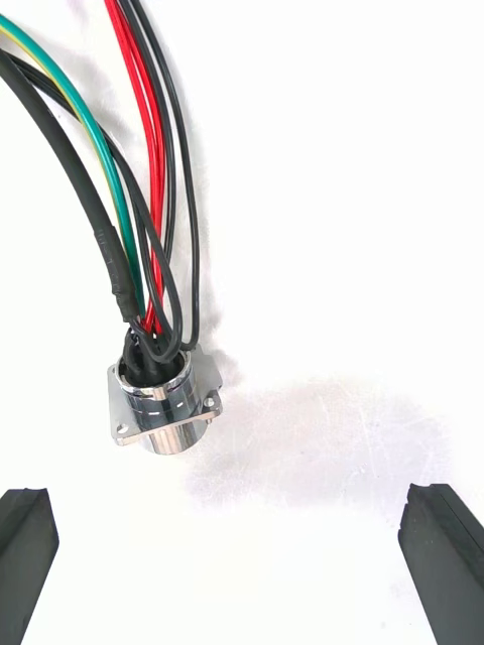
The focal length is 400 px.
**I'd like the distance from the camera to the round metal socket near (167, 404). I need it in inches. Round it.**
4 in

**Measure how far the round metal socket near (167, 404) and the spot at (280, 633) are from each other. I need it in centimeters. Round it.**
15 cm

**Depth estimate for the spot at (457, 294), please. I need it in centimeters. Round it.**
14 cm

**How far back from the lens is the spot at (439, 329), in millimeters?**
143 mm

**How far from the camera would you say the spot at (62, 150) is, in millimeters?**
88 mm

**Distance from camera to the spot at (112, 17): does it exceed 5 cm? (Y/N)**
Y

